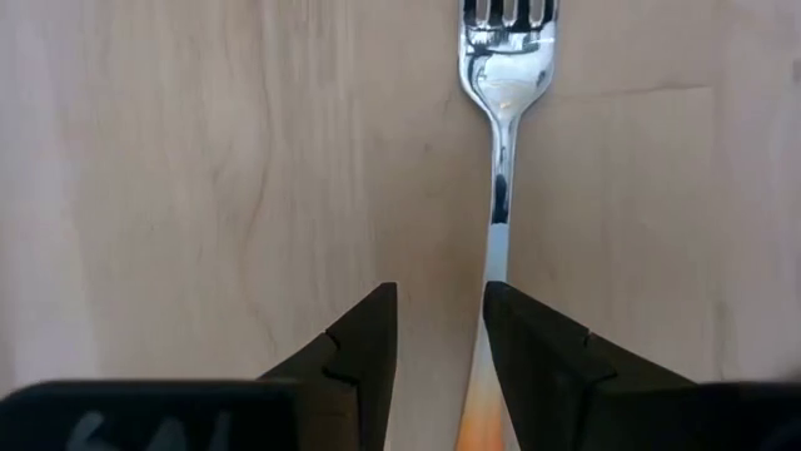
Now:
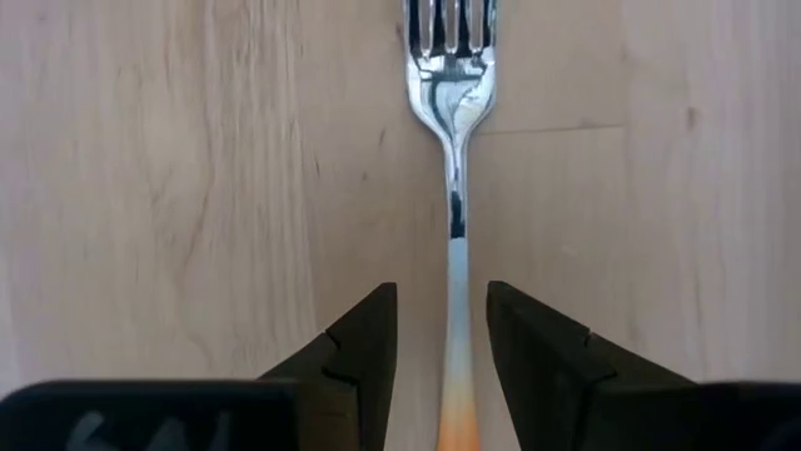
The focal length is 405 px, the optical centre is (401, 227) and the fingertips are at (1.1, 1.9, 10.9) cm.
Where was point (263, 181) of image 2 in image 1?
[323, 156]
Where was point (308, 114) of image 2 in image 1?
[366, 88]
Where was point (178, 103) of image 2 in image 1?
[236, 77]
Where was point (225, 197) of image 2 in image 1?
[285, 173]
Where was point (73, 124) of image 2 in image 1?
[133, 100]
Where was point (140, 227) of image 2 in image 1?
[202, 205]
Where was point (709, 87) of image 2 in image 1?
out of view
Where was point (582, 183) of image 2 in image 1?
[661, 152]
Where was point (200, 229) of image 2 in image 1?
[260, 206]
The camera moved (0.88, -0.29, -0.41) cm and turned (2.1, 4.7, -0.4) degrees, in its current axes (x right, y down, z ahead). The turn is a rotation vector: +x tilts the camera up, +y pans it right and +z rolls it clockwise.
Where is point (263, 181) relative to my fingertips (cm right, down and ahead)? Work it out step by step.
In image 1: (323, 156)
Lens distortion: small
Corrected for the turn = (323, 156) rotated by (-2.1, -4.7, 0.4) degrees = (289, 169)
Parallax in x = 289 - 263 = 26 px
Pixels from centre = 289 - 401 = -112 px
Depth = (focal length × move right - pixels from centre × move ahead) / parallax = (405 × 0.88 - (-112) × (-0.41)) / 26 = (356.4 - 45.92) / 26 = 310.48 / 26 = 11.9 cm
Right of the camera = (x - centre x) × depth / focal length = (263 - 401) × 11.9 / 405 = -4.1 cm
Down from the camera = (y - centre y) × depth / focal length = (181 - 227) × 11.9 / 405 = -1.4 cm
Offset = (right, down, depth) - fingertips = (-4.1, -1.4, 11.9) - (1.1, 1.9, 10.9) = (-5.2, -3.3, 1.0) cm
Between the fingers? no
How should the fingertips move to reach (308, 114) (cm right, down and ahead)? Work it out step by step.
In image 1: (366, 88)
Lens distortion: small
Corrected for the turn = (366, 88) rotated by (-2.1, -4.7, 0.4) degrees = (334, 103)
Parallax in x = 334 - 308 = 26 px
Pixels from centre = 334 - 401 = -67 px
Depth = (focal length × move right - pixels from centre × move ahead) / parallax = (405 × 0.88 - (-67) × (-0.41)) / 26 = (356.4 - 27.47) / 26 = 328.93 / 26 = 12.7 cm
Right of the camera = (x - centre x) × depth / focal length = (308 - 401) × 12.7 / 405 = -2.9 cm
Down from the camera = (y - centre y) × depth / focal length = (114 - 227) × 12.7 / 405 = -3.5 cm
Offset = (right, down, depth) - fingertips = (-2.9, -3.5, 12.7) - (1.1, 1.9, 10.9) = (-4.0, -5.4, 1.8) cm
Between the fingers? no
